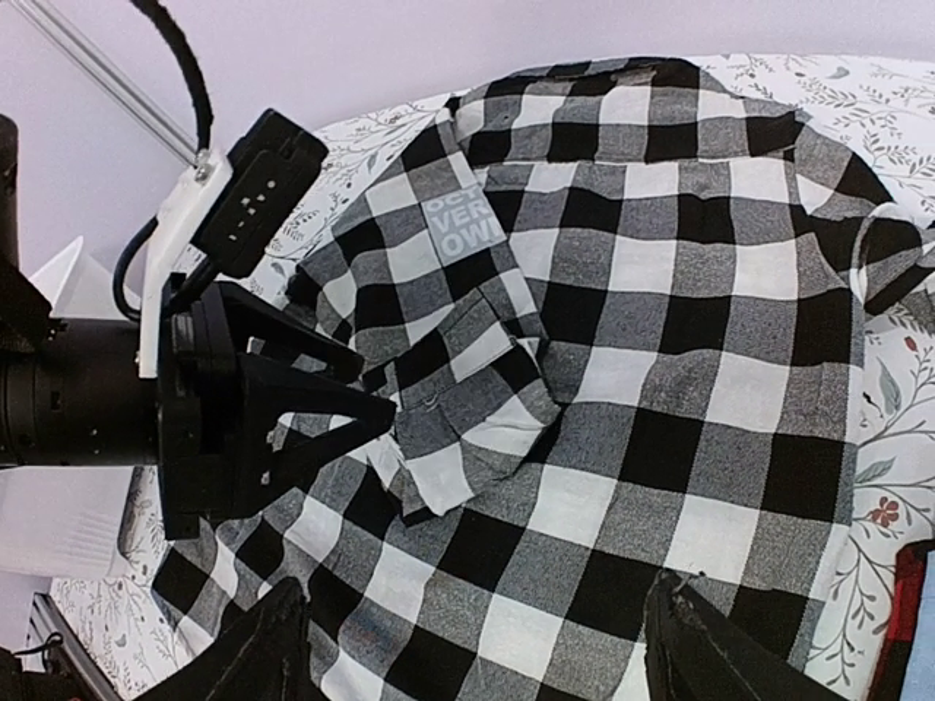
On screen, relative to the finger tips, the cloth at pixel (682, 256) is higher.
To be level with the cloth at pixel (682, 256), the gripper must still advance 8.7 inches.
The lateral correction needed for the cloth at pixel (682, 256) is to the right.
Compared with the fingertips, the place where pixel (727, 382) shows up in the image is higher.
